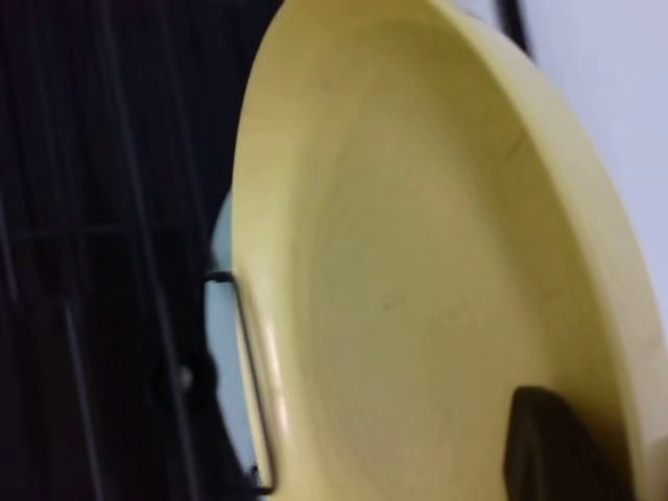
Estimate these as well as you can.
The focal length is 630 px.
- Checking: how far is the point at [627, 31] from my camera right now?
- 31.6 centimeters
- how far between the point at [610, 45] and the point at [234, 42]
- 20.3 centimeters
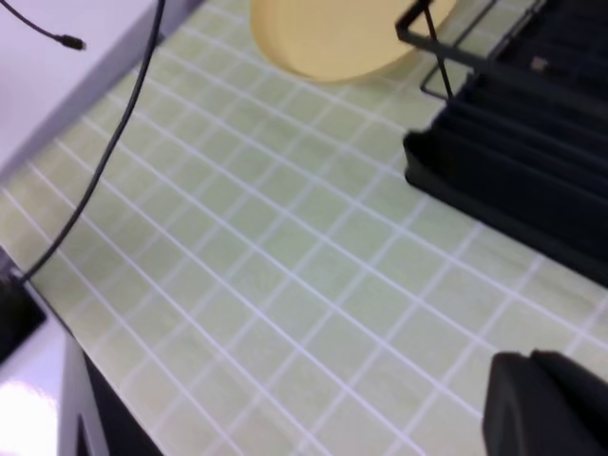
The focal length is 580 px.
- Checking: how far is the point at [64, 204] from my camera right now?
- 59.5 centimeters
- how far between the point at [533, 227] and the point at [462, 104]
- 12.6 centimeters
